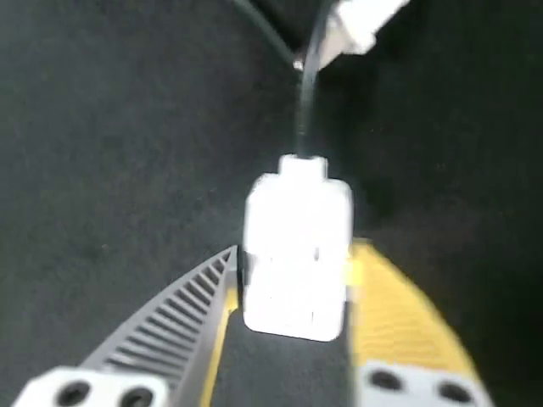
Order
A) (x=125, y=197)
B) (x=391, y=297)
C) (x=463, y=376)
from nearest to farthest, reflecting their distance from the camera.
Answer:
(x=463, y=376) < (x=391, y=297) < (x=125, y=197)

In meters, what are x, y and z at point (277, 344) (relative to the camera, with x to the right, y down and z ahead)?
(0.006, 0.057, 0.151)

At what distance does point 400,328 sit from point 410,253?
0.162 feet

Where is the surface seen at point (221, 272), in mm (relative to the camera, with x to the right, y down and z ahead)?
(-12, 22, 115)

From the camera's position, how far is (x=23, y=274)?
15.9cm

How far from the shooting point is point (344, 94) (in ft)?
0.408

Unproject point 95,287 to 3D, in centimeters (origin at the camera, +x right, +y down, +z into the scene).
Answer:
(-6.7, 3.6, 15.6)

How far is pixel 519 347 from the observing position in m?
0.138

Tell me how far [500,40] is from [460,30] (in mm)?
12

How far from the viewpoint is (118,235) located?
0.486ft

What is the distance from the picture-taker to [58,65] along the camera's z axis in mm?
134

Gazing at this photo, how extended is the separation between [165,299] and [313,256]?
0.144ft

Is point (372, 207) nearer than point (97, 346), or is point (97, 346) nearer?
point (372, 207)

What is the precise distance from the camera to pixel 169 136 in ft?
0.445

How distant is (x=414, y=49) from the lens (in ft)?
0.388

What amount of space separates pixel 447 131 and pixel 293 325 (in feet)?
0.256

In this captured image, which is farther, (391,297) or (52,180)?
(52,180)

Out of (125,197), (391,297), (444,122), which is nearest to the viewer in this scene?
(391,297)

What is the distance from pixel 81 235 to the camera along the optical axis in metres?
0.150

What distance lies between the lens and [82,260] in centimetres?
15.3

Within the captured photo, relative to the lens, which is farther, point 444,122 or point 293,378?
point 293,378

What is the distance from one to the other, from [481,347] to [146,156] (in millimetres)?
139

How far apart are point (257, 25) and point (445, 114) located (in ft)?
0.215
